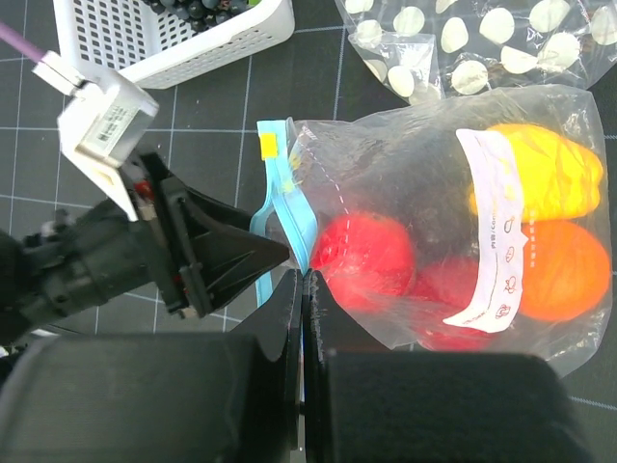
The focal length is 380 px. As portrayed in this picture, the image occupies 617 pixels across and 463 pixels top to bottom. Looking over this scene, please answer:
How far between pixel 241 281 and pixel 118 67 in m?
0.319

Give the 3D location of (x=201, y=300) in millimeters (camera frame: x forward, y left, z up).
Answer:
(251, 72, -46)

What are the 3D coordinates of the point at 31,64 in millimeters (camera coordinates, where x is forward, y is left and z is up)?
(571, 426, 255)

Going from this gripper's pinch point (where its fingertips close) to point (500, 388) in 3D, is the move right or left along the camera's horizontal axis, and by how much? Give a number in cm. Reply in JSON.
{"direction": "right", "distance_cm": 1.9}

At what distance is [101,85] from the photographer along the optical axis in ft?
0.596

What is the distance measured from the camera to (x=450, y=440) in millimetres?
29

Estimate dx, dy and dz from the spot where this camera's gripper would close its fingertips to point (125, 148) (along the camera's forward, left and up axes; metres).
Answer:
(0.042, 0.091, 0.060)

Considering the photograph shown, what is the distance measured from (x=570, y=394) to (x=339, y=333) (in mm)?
332

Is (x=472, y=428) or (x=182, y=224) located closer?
(x=472, y=428)

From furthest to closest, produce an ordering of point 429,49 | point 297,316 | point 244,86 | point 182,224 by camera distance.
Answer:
point 244,86
point 429,49
point 182,224
point 297,316

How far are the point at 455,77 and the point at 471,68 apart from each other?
1.5 centimetres

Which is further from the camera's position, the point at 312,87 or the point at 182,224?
the point at 312,87

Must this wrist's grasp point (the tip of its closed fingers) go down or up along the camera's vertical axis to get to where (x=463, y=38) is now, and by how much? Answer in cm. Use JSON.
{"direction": "up", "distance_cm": 18.6}

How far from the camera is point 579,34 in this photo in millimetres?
301

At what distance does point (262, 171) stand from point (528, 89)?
263 mm

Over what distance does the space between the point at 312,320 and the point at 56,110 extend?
0.623 meters

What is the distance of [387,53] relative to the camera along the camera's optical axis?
357mm

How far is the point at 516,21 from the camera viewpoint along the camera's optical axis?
315mm

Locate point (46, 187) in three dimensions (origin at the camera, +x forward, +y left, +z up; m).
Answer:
(0.559, 0.394, 0.065)

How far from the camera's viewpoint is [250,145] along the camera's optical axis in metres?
0.427

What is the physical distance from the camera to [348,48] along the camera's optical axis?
0.383m

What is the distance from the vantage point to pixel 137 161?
0.785ft

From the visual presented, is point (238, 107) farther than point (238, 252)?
Yes

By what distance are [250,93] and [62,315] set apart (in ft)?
0.988

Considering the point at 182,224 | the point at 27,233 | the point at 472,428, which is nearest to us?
the point at 472,428

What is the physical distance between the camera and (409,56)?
0.345 meters

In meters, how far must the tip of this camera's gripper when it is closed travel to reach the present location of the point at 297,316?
0.054
